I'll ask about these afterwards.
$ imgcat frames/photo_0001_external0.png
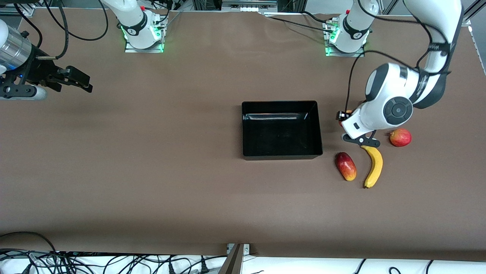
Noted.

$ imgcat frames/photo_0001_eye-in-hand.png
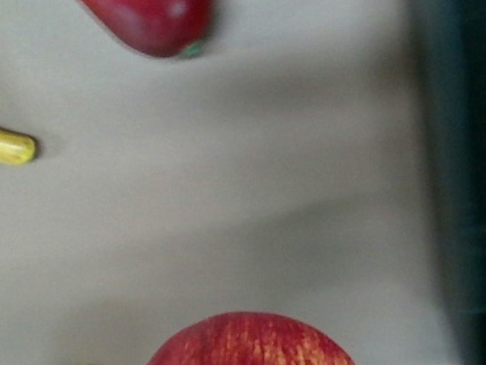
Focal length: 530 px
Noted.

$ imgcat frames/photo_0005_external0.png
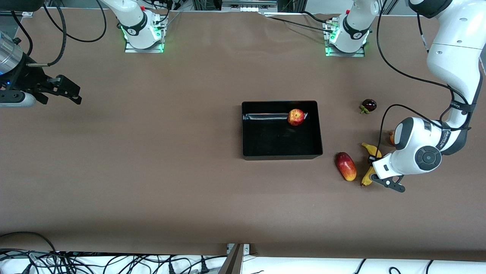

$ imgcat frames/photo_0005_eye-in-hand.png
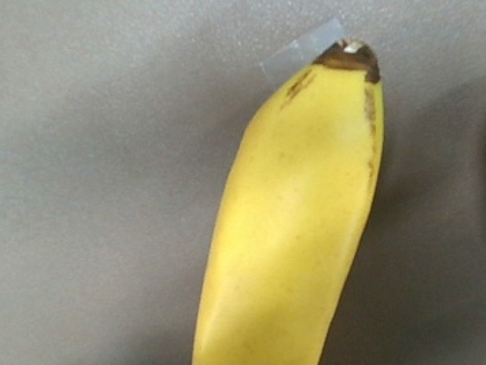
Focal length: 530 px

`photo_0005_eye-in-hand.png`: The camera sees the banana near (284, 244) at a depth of 11.6 centimeters.
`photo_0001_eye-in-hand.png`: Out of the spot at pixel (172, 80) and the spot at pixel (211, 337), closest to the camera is the spot at pixel (211, 337).
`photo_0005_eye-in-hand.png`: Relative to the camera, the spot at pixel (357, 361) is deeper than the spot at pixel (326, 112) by 4.5 centimeters.
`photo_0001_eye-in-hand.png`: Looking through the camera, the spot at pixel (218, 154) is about 29.7 centimeters away.
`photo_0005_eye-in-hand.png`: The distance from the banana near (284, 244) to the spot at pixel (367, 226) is 4.1 centimeters.
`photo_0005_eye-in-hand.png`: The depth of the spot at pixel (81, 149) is 15.1 centimeters.
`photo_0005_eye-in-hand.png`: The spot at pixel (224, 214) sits 12.2 centimeters from the camera.
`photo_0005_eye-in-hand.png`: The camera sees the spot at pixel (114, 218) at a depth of 15.4 centimeters.
